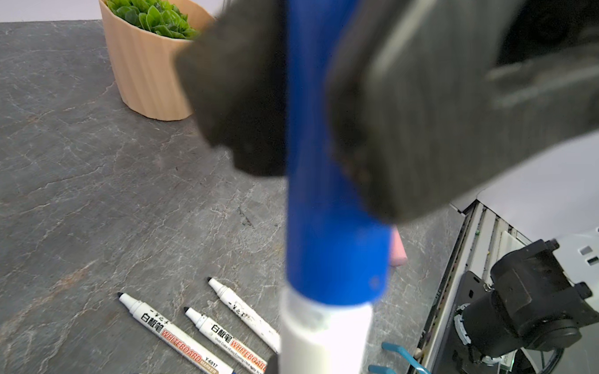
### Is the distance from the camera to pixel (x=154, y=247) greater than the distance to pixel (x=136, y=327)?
Yes

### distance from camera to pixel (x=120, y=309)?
10.3 in, roughly.

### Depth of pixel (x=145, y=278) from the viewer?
Close to 11.3 in.

